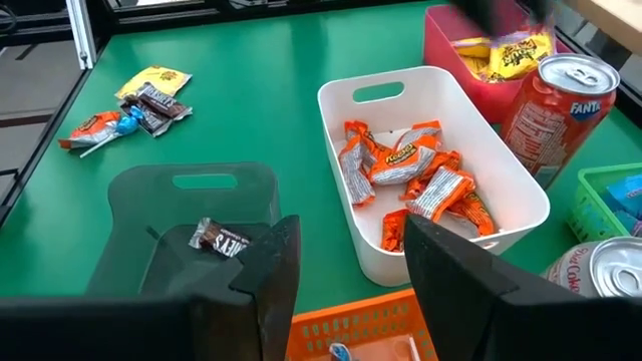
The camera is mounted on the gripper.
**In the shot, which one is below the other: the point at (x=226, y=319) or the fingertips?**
the point at (x=226, y=319)

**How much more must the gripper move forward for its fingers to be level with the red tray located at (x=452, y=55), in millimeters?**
approx. 311 mm

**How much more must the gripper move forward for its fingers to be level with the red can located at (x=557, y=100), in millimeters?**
approx. 155 mm

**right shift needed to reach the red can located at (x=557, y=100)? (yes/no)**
yes

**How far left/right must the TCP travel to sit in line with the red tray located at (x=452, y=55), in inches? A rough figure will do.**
6 in right

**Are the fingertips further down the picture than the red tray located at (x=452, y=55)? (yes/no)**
yes

